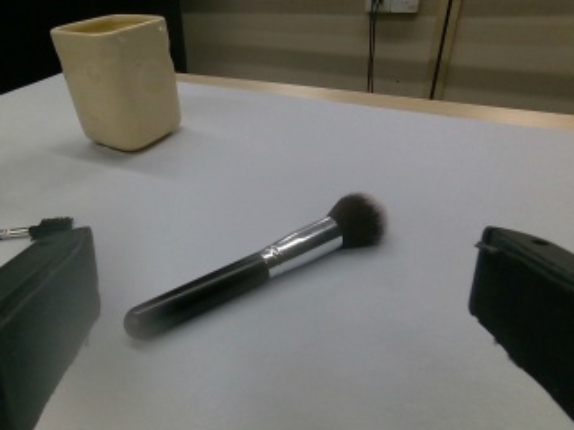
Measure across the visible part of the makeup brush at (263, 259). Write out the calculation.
Real size ≈ 15.7 cm
Endpoints: (124, 317), (383, 210)
Size in pixels = sqrt((383 - 124)^2 + (317 - 210)^2) = 280 px
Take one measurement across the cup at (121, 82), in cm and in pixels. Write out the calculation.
Real size ≈ 9.5 cm
Endpoints: (71, 93), (173, 72)
Size in pixels = sqrt((173 - 71)^2 + (93 - 72)^2) = 104 px
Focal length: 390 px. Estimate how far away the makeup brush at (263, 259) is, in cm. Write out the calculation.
Distance = focal length * real size / size in pixels = 390 * 15.7 / 280 = 21.9 cm
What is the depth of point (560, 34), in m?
1.16
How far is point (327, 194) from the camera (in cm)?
29.2
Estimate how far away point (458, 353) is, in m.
0.18
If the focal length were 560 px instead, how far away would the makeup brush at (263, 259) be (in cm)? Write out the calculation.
Distance = focal length * real size / size in pixels = 560 * 15.7 / 280 = 31.4 cm
